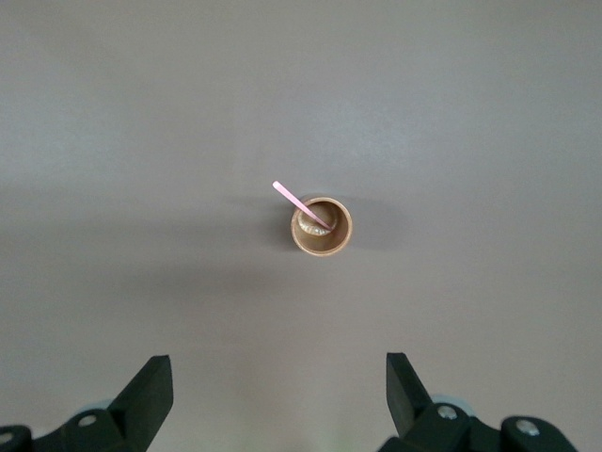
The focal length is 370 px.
What's the camera depth reading for pixel <420, 78>?
About 22.7 inches.
Is pixel <19, 239> at a shallower depth than the pale pink chopstick @ <301, 206>? (Y/N)
N.
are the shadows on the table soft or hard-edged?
soft, diffuse shadows
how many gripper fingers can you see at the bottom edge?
There are two gripper fingers.
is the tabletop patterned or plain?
It's plain grey, with no printed pattern.
